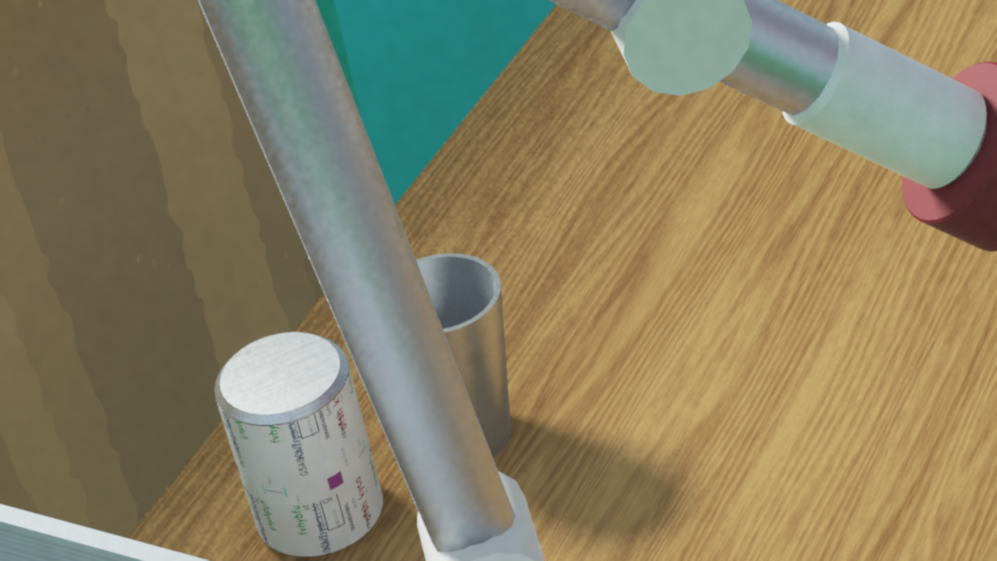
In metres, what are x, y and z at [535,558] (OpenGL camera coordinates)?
(0.017, -0.125, -0.950)

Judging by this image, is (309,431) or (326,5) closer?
(309,431)

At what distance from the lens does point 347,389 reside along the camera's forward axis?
3.727ft

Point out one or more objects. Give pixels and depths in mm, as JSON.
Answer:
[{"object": "can", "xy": [300, 443], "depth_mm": 1126}]

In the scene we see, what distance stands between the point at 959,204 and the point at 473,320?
0.340m

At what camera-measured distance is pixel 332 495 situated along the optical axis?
3.789 feet

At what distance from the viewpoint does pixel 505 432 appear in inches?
48.22

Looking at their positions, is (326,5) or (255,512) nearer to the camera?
(255,512)

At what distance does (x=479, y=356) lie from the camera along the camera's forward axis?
3.833 feet

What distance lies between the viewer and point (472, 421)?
0.917m

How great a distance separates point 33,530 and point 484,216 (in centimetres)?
55.2

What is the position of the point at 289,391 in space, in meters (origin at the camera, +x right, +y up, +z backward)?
(-0.112, -0.059, -1.128)

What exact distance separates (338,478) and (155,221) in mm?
572

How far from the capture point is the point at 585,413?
124.2cm

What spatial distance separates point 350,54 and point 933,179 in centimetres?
100.0

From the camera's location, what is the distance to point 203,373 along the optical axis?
5.806ft

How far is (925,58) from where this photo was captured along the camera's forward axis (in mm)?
1472

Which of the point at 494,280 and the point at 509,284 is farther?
the point at 509,284
